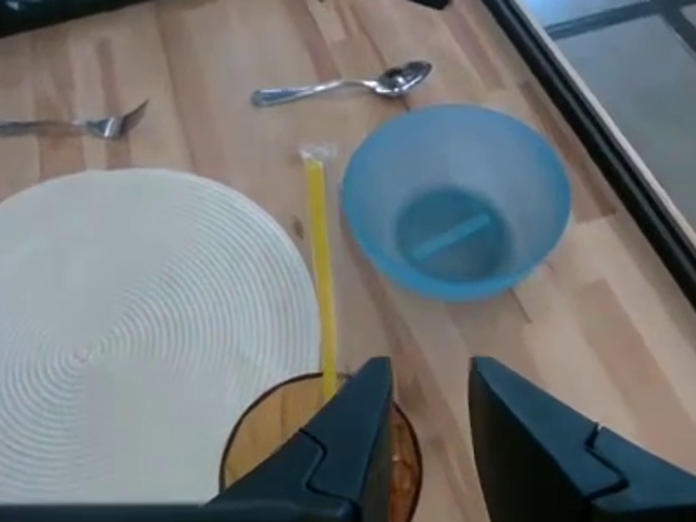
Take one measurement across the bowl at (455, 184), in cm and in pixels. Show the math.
Physical span ~ 16.8 cm
Opposite edges: (381, 272), (526, 127)
Span in the image = sqrt((526 - 381)**2 + (272 - 127)**2) = 205 px
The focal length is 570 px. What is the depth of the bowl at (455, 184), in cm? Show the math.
Depth = focal length * physical span / span in the image = 570 * 16.8 / 205 = 46.7 cm
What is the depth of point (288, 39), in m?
0.605
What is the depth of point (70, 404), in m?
0.421
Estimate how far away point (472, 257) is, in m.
0.477
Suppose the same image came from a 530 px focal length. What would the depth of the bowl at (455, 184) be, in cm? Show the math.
Depth = focal length * physical span / span in the image = 530 * 16.8 / 205 = 43.4 cm
